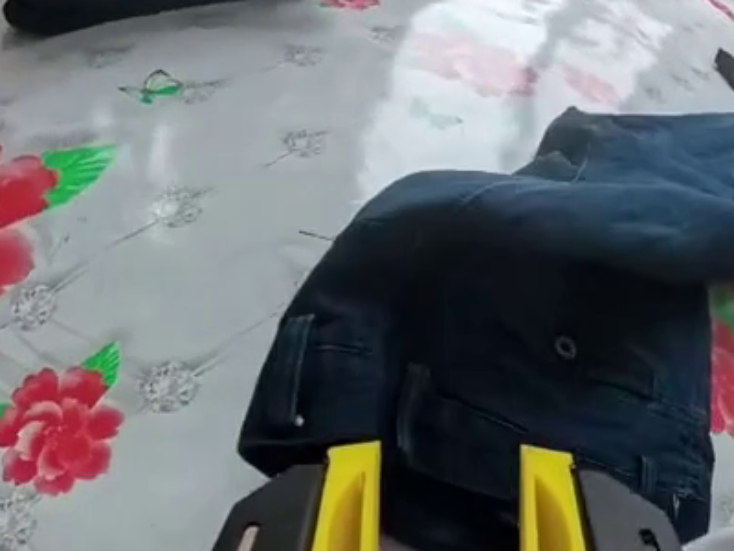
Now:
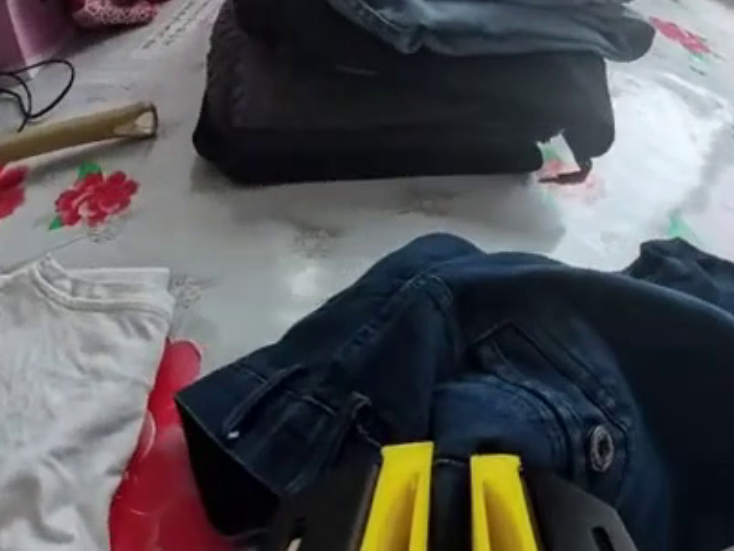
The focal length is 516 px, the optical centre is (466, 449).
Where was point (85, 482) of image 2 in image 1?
out of view
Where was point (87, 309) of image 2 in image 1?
out of view
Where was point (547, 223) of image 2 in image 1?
[321, 21]
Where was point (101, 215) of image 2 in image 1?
out of view
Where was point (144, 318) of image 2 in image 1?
out of view
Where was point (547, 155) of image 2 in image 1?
out of view
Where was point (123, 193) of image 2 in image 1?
out of view
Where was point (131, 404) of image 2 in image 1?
out of view
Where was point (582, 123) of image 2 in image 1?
out of view
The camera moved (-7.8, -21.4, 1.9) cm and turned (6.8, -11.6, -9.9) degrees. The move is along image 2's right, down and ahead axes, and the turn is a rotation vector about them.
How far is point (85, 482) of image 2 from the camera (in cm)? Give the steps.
In image 1: out of view, so can't triangulate
Depth by eye ≈ 30.6 cm
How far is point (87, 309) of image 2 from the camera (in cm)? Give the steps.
In image 1: out of view, so can't triangulate
Depth by eye ≈ 35.0 cm
